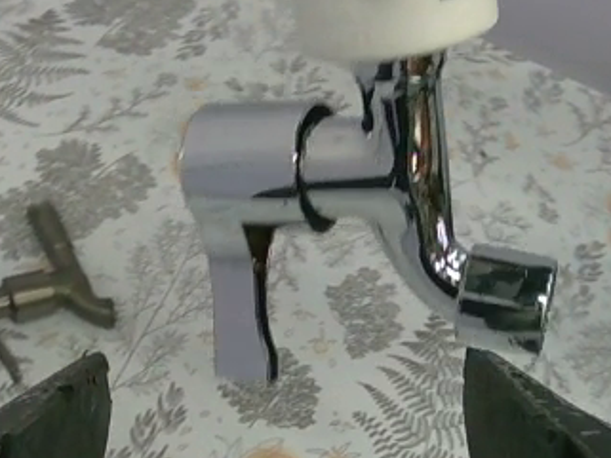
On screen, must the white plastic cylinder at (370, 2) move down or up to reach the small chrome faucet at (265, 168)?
down

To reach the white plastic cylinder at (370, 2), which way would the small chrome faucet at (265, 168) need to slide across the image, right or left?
right

